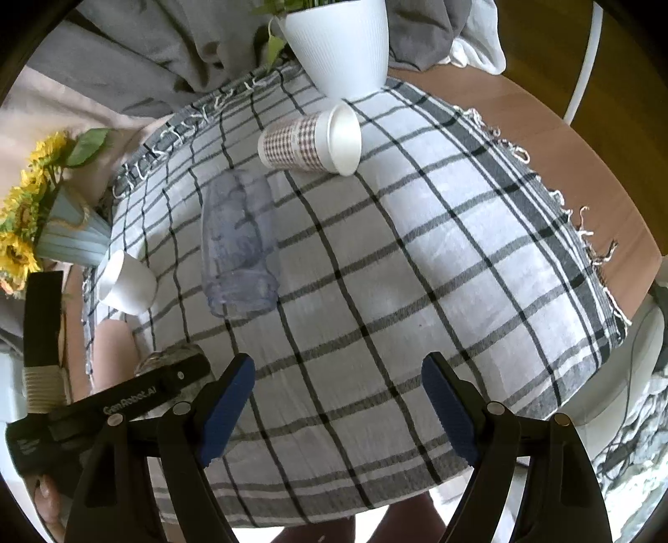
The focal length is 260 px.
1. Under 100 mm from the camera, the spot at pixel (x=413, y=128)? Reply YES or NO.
NO.
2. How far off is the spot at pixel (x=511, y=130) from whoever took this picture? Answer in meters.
The spot at pixel (x=511, y=130) sits about 0.228 m away.
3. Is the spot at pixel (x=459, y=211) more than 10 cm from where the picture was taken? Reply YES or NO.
YES.
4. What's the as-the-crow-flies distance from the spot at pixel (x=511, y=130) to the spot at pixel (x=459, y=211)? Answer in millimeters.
Best guess: 174 mm.
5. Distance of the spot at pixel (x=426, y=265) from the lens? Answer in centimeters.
About 20.4 cm.
